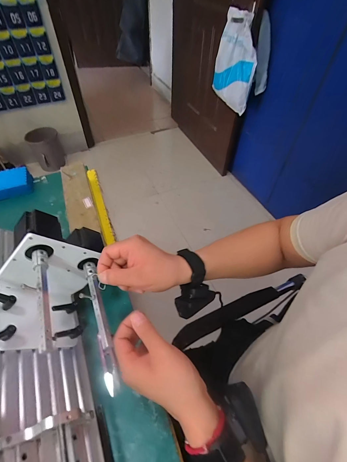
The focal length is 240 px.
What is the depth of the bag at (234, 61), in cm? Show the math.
Edges: (252, 11), (228, 106)
Physical size ~ 42.9 cm
Apparent size = sqrt((252 - 228)**2 + (106 - 11)**2) = 98 px
Distance = focal length * physical size / apparent size = 240 * 42.9 / 98 = 105.1 cm
